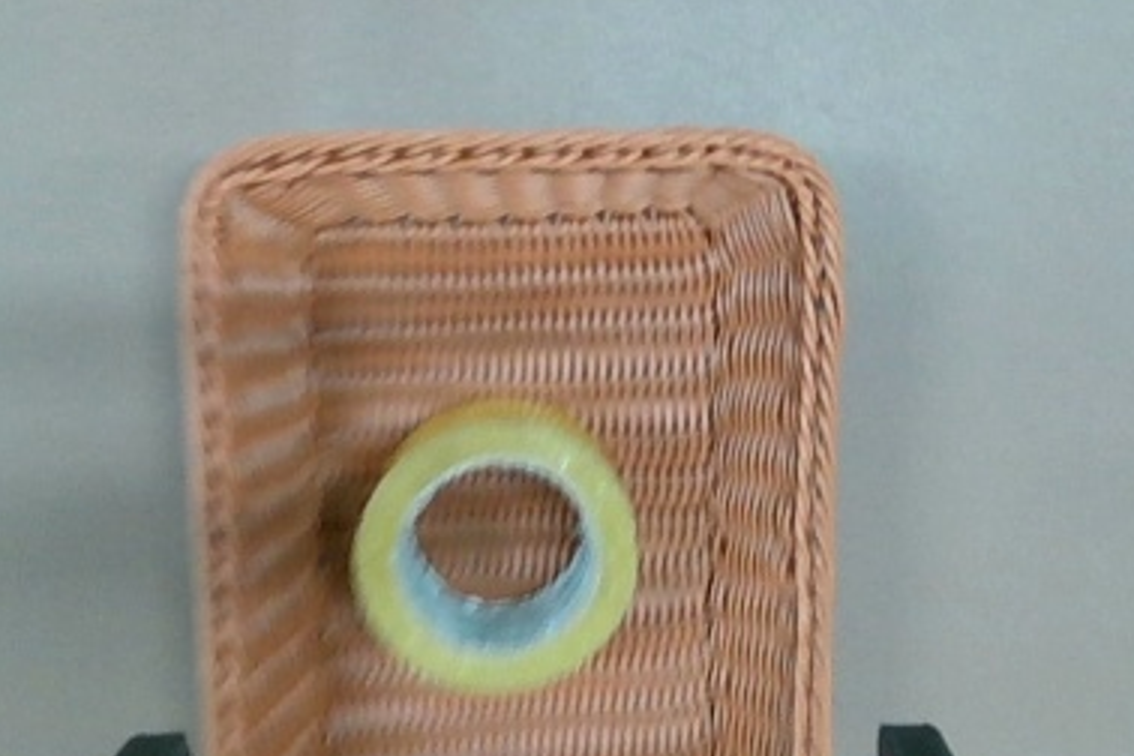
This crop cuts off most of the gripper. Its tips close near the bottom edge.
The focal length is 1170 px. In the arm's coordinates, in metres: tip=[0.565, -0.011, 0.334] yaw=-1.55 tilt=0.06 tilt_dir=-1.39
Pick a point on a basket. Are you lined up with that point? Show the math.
Basket: pixel (766, 502)
Where the gripper would land: (535, 385)
Error right in the picture: about 0.093 m
Error up in the picture: about -0.045 m
Picture right, in the arm's axes = (cos(yaw), sin(yaw)) = (cos(-1.55), sin(-1.55)) = (0.021, -1.000)
Picture up, in the arm's axes = (-sin(yaw), cos(yaw)) = (1.000, 0.021)
Move = error right * picture right + error up * picture up = 0.093 * (0.021, -1.000) + (-0.045) * (1.000, 0.021) = (-0.043, -0.094) m
Target = tip + move = (0.565, -0.011) + (-0.043, -0.094) = (0.522, -0.105) m
Length of the move = sqrt((-0.043)^2 + (-0.094)^2) = 0.103 m
Lined up (within 0.02 m)? 0.103 >= 0.02, so no
